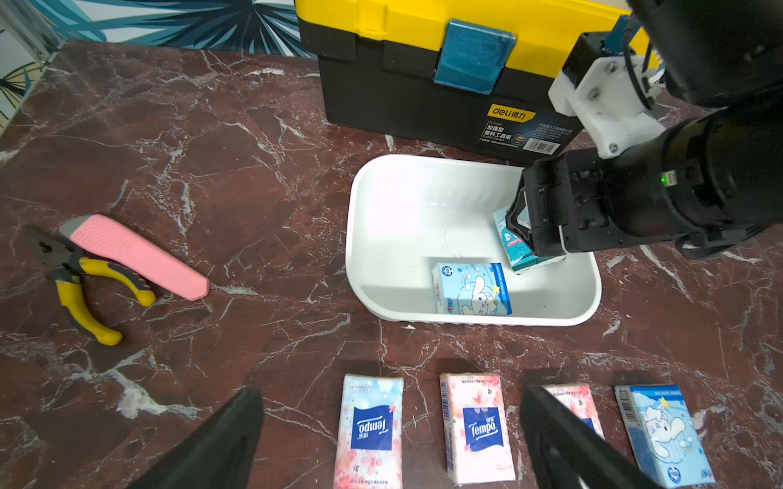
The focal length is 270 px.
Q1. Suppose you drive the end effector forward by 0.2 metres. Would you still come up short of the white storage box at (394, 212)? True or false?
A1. True.

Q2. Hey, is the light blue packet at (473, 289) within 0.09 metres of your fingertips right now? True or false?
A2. False.

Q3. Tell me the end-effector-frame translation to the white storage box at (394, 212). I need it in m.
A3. 0.004 metres right, 0.034 metres down, 0.256 metres forward.

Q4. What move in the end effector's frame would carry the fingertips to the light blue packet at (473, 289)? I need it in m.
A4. 0.083 metres right, 0.077 metres down, 0.167 metres forward.

